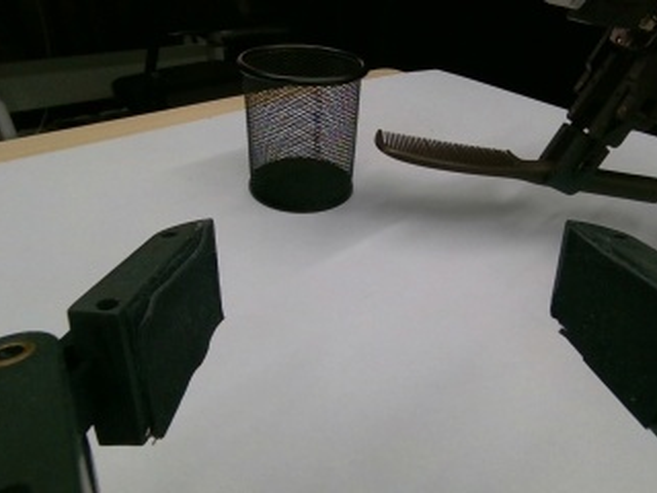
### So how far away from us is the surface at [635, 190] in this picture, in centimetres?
29.6

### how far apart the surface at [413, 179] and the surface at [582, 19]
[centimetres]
17.3

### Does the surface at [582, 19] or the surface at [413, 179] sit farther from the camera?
surface at [413, 179]

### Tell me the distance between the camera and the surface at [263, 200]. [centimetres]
34.1

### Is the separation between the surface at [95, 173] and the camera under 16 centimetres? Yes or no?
no

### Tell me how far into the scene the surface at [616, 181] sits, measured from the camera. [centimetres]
29.6

